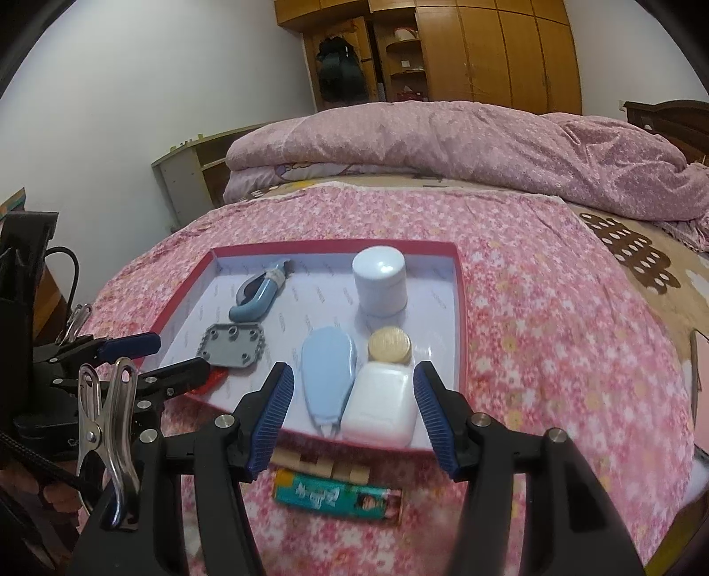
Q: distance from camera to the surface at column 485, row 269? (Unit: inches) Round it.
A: 9 in
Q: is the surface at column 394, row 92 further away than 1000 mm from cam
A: Yes
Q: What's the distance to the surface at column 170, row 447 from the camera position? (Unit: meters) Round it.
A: 0.06 m
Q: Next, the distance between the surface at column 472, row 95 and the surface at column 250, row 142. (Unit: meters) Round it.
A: 2.32 m
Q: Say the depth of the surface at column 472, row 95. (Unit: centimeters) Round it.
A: 189 cm
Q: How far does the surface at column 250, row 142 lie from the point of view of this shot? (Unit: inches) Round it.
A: 30 in
